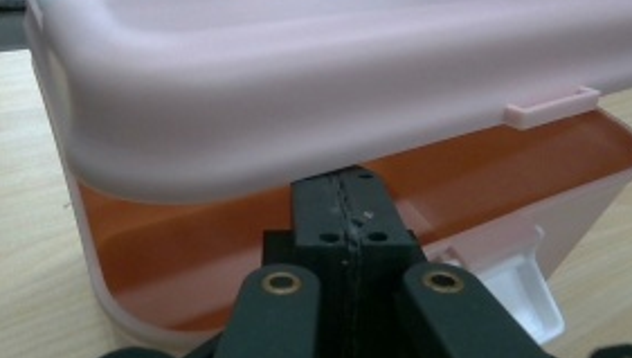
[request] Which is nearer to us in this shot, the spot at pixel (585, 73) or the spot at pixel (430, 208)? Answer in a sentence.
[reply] The spot at pixel (585, 73) is nearer the lens.
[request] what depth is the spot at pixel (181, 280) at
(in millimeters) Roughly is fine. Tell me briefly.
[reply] About 266 millimetres from the camera.
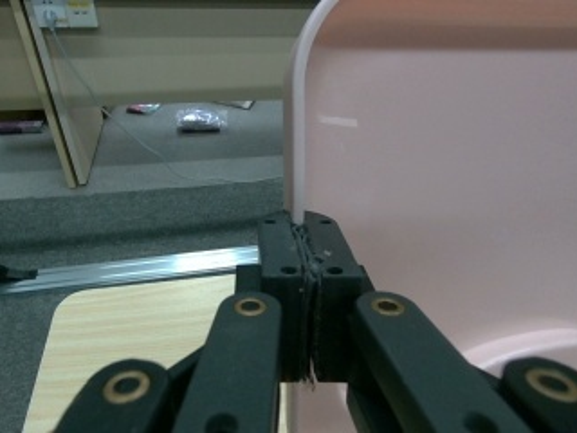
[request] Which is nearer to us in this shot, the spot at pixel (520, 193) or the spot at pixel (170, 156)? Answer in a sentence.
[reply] The spot at pixel (520, 193) is nearer the lens.
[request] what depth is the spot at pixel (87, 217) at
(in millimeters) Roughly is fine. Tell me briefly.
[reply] About 1339 millimetres from the camera.
